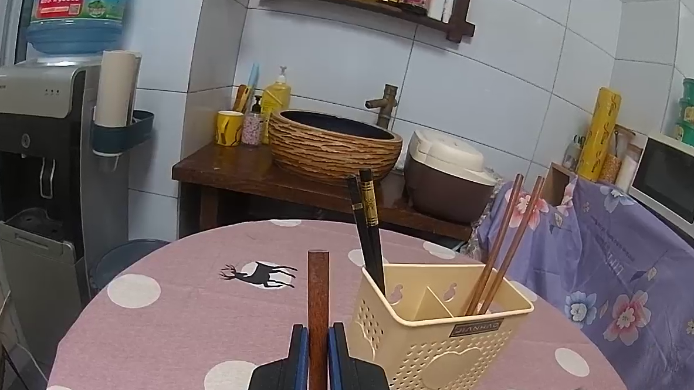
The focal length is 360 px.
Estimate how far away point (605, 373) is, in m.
0.417
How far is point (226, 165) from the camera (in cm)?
92.1
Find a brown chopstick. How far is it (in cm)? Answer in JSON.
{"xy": [517, 184], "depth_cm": 31.2}
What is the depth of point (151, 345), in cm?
34.2
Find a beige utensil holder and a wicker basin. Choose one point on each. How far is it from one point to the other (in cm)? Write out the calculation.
Beige utensil holder: pixel (433, 353), depth ≈ 24.3 cm
Wicker basin: pixel (312, 144), depth ≈ 85.5 cm
Offset in the image plane ≈ 33.4 cm
Depth offset = 85.5 - 24.3 = 61.2 cm
Total distance = √(offset in the image plane² + depth offset²) = √(33.4² + 61.2²) = 69.7 cm
